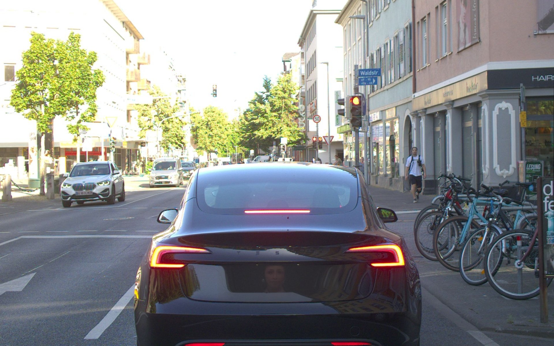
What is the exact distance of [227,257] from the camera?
570 cm

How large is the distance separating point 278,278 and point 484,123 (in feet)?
82.8

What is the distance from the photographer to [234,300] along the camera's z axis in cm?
571

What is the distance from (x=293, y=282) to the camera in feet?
18.8

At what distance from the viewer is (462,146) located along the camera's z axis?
32.3 m

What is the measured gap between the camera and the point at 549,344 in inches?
317

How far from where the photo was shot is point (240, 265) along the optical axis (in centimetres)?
567

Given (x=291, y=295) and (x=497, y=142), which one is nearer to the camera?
(x=291, y=295)

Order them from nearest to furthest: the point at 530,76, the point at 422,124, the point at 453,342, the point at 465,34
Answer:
the point at 453,342, the point at 530,76, the point at 465,34, the point at 422,124

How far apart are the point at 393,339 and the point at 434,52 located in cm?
3314

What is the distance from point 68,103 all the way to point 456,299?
35.9 metres

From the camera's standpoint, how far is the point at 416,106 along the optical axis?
4148 cm

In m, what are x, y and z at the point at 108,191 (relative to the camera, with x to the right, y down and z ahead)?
(-5.82, 0.75, 34.47)

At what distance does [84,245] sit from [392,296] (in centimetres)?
1220

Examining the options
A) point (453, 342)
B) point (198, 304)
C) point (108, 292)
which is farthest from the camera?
point (108, 292)

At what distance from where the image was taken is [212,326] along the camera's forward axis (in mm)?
5738

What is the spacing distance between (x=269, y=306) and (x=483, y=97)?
24380 millimetres

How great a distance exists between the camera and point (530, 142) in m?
27.1

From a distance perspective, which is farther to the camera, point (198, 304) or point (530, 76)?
point (530, 76)

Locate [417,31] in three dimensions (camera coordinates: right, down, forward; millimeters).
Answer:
(6040, -5839, 41980)

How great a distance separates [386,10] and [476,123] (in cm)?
2064

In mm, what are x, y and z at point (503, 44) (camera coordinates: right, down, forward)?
(6272, -3415, 27217)

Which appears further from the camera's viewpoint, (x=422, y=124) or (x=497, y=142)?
(x=422, y=124)
